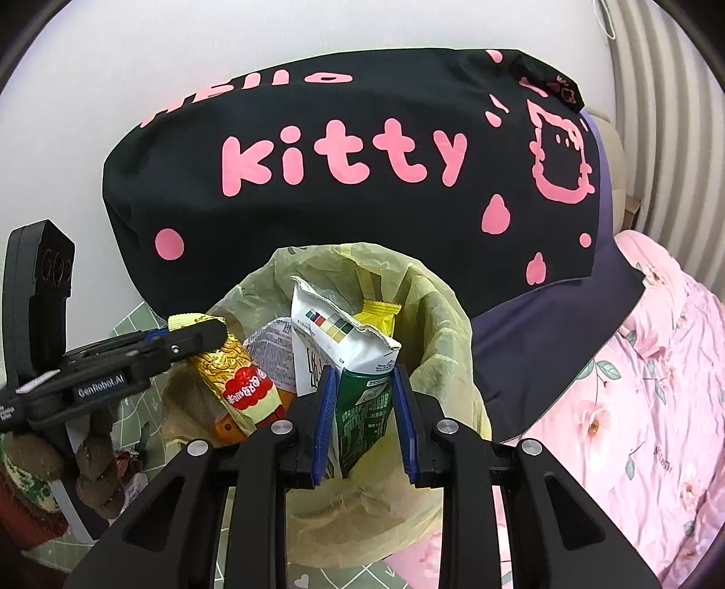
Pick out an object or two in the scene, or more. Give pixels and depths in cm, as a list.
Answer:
- flattened green-and-white milk carton [357,376]: 11.7 cm

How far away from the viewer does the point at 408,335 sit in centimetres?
19.2

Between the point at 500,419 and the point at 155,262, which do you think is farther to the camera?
the point at 500,419

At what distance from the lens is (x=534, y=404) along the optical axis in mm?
351

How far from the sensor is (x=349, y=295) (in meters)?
0.227

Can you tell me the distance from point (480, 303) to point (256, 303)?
0.345 meters

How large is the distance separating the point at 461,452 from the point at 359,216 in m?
0.240

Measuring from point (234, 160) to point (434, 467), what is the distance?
0.282 metres

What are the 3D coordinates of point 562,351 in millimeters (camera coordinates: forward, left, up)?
(410, -362, -86)

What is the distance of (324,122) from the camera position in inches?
9.29

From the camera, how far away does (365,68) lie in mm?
269

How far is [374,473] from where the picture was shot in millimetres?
102

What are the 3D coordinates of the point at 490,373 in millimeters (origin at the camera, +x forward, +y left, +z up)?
(406, -203, -109)

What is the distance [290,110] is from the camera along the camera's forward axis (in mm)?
227

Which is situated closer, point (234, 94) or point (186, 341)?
point (186, 341)

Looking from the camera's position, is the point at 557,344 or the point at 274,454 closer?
the point at 274,454

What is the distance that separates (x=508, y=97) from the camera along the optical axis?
315 millimetres
